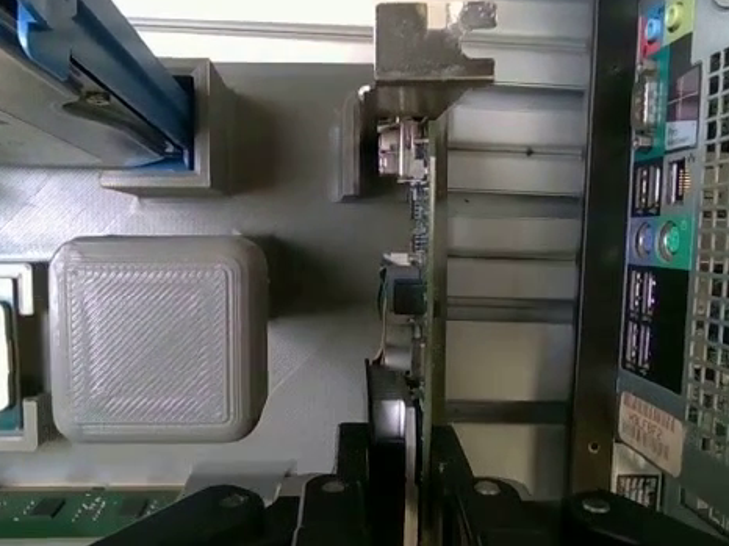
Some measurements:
If I'm looking through this camera, how far away is point 298,68? Tell me briefly.
Somewhere near 0.221 metres.
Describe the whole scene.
A black gripper holds an upright circuit board with a metal bracket, beside a computer case with slots and coloured ports on the right. On the left is a grey surface with a rounded grey square and a blue and silver part in a grey holder. Part of a green circuit board shows at the lower left.
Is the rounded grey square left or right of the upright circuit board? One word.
Left
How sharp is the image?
Slightly soft and grainy
How long would a straight line from point 141,354 to the grey holder near 160,341 be? Tell me briefly.
Somewhere around 0.003 metres.
Compared with the grey holder near 160,341, is point 296,10 closer to the camera?
No
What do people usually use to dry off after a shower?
A towel
